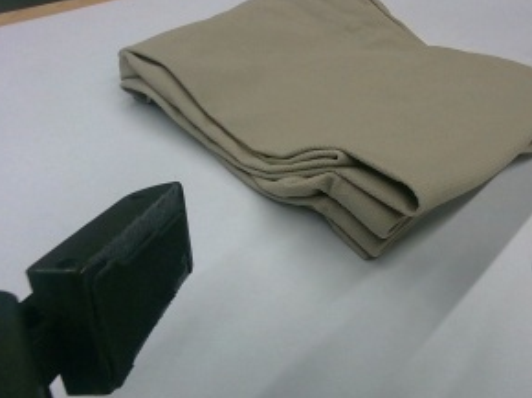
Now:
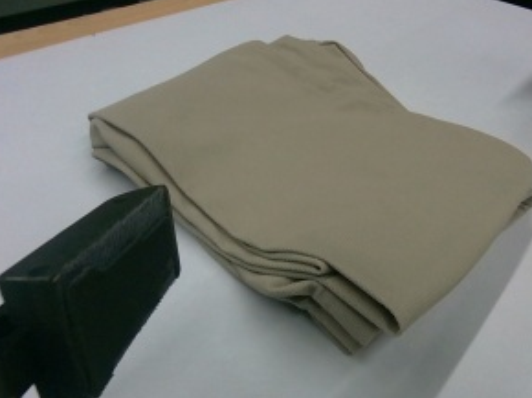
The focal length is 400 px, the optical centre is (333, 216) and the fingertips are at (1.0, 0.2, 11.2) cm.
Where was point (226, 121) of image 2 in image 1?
[251, 55]
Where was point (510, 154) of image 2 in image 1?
out of view
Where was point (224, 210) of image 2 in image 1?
[245, 127]
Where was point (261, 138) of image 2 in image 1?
[285, 70]
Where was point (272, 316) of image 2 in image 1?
[289, 223]
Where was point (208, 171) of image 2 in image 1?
[231, 96]
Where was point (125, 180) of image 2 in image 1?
[152, 107]
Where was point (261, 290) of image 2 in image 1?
[278, 194]
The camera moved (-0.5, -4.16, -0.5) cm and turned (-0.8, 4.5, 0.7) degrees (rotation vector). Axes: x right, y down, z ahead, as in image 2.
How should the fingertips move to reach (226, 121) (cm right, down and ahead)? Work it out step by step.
Same point in image 1: (251, 55)
Lens distortion: small
Without the rotation = (251, 55) rotated by (0.8, -4.5, -0.7) degrees = (215, 46)
Shift in y = 46 − 121 = -75 px
Pixels from centre = 46 − 216 = -170 px
Depth = (focal length × move down − pixels from centre × move ahead) ÷ shift = (400 × (-4.16) − (-170) × (-0.5)) ÷ (-75) = (-1664 − 85) ÷ (-75) = -1749 ÷ (-75) = 23.3 cm
Right of the camera = (x − centre x) × depth ÷ focal length = (226 − 333) × 23.3 ÷ 400 = -6.2 cm
Down from the camera = (y − centre y) × depth ÷ focal length = (121 − 216) × 23.3 ÷ 400 = -5.5 cm
Offset = (right, down, depth) − fingertips = (-6.2, -5.5, 23.3) − (1.0, 0.2, 11.2) = (-7.2, -5.7, 12.1) cm
If I closed now, would that point be between the fingertips? no
